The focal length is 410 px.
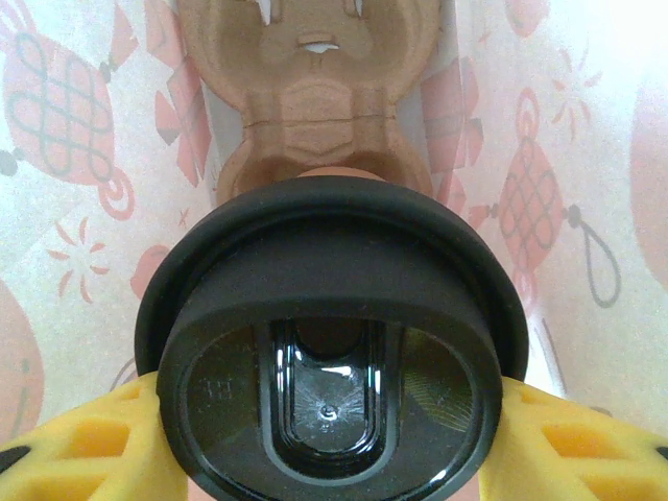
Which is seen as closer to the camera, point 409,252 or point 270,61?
point 409,252

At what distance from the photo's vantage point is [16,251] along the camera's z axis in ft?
0.295

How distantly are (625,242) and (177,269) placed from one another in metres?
0.090

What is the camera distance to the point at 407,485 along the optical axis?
8.1cm

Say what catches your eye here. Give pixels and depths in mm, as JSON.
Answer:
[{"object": "takeout coffee", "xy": [329, 346], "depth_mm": 79}, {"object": "brown pulp carrier", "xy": [314, 116], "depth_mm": 184}]

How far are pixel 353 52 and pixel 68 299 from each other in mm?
156

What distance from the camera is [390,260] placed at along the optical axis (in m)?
0.072

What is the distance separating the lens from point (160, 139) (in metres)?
0.152

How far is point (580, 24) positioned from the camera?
0.298ft

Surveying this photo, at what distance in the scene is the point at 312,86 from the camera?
18.1 centimetres

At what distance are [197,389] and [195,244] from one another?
27 millimetres

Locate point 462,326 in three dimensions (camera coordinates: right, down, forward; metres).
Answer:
(0.020, 0.013, 0.066)

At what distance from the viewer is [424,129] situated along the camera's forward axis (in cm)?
22.2

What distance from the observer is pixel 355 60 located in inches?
7.43

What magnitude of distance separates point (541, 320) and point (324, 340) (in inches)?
2.86

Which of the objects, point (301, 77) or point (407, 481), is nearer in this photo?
point (407, 481)

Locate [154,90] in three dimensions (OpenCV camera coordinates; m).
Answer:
(-0.067, -0.058, 0.149)

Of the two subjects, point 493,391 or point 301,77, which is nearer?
point 493,391
